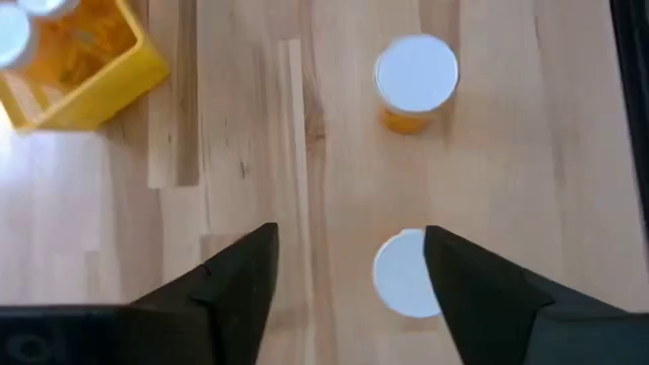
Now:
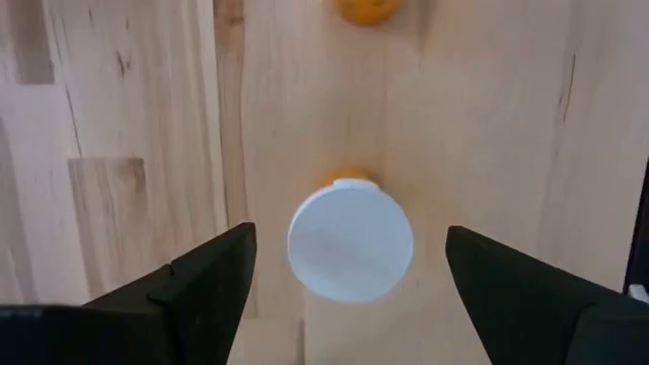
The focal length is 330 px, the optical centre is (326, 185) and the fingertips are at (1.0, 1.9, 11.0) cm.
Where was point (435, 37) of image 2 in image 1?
[456, 139]
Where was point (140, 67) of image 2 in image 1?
[255, 171]
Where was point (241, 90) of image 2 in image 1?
[324, 182]
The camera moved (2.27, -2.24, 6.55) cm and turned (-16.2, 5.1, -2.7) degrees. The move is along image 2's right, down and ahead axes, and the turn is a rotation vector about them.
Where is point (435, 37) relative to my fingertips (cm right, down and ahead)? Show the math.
Match in image 1: (456, 139)
Lens distortion: small
With the camera's turn undone = (456, 139) rotated by (16.2, -5.1, 2.7) degrees = (436, 46)
Shift in y = 46 - 37 = 9 px, too small to triangulate
Depth by eye ~ 16.4 cm
Right of the camera = (x - centre x) * depth / focal length = (435 - 326) * 16.4 / 330 = 5.4 cm
Down from the camera = (y - centre y) * depth / focal length = (37 - 185) * 16.4 / 330 = -7.4 cm
Offset = (right, down, depth) - fingertips = (5.4, -7.4, 16.4) - (1.0, 1.9, 11.0) = (4.4, -9.3, 5.4) cm
Would the fingertips close on that exact spot? no
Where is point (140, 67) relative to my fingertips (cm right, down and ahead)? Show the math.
Match in image 1: (255, 171)
Lens distortion: small
With the camera's turn undone = (255, 171) rotated by (16.2, -5.1, 2.7) degrees = (222, 68)
Shift in x = 222 - 140 = 82 px
Pixels from centre = 222 - 326 = -104 px
Depth = (focal length * move right - pixels from centre * move ahead) / shift = (330 * 2.27 - (-104) * 6.55) / 82 = (749.1 - (-681.2)) / 82 = 1430.3 / 82 = 17.4 cm
Right of the camera ~ -10.0 cm
Down from the camera ~ -6.3 cm
Offset = (right, down, depth) - fingertips = (-10.0, -6.3, 17.4) - (1.0, 1.9, 11.0) = (-11.0, -8.2, 6.4) cm
Would the fingertips close on that exact spot? no
